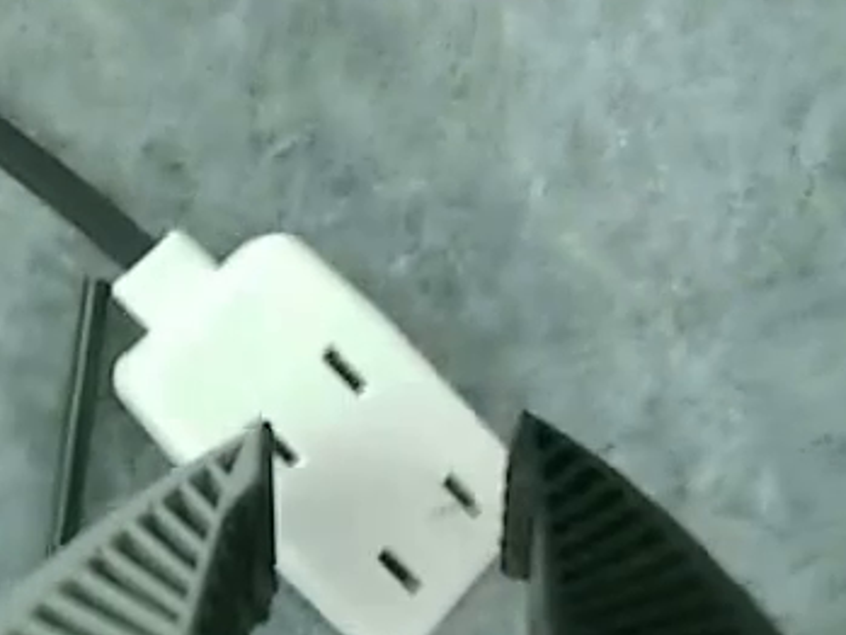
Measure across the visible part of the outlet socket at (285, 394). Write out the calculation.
Actual span ~ 5.7 cm
Edges: (152, 253), (468, 587)
Apparent span = sqrt((468 - 152)**2 + (587 - 253)**2) = 460 px
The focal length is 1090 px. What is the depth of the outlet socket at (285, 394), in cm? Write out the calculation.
Distance = focal length * actual span / apparent span = 1090 * 5.7 / 460 = 13.5 cm
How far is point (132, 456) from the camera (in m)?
0.141
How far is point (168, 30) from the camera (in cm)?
14.7
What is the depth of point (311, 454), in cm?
13.3
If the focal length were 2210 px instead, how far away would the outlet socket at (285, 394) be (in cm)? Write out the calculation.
Distance = focal length * actual span / apparent span = 2210 * 5.7 / 460 = 27.4 cm
